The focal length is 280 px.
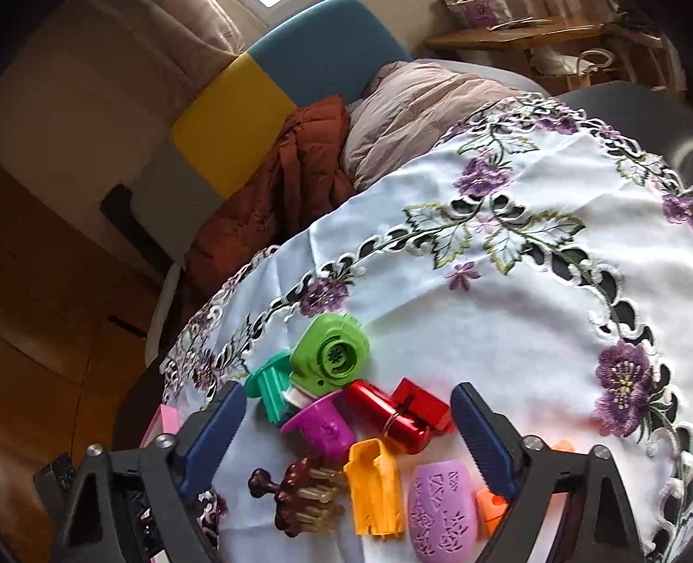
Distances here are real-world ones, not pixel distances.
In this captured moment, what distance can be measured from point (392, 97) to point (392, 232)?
1.161 feet

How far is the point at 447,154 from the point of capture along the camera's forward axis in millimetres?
298

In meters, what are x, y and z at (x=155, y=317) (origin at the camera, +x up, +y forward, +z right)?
(-0.112, 0.796, -0.672)

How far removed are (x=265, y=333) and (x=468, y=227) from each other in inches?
9.69

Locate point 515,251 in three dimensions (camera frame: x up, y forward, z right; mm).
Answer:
(27, 189, 134)

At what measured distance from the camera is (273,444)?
219 millimetres

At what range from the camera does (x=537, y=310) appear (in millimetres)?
158

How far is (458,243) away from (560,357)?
0.130m

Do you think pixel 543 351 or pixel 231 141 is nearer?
pixel 543 351

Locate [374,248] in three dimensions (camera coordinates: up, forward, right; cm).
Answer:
(3.5, 28.7, 2.9)

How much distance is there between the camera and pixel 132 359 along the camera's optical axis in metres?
0.998

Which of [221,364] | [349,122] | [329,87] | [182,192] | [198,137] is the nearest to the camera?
[221,364]

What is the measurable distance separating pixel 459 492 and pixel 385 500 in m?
0.046

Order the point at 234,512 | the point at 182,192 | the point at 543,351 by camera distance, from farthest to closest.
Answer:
1. the point at 182,192
2. the point at 234,512
3. the point at 543,351

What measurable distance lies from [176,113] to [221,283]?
0.815m

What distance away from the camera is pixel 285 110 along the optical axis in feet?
2.269

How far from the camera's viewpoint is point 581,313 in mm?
136

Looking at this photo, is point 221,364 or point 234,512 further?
point 221,364

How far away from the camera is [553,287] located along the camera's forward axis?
15.7 cm

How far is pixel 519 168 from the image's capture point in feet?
0.747

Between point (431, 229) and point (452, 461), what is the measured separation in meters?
0.201

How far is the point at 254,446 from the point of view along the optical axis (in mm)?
228
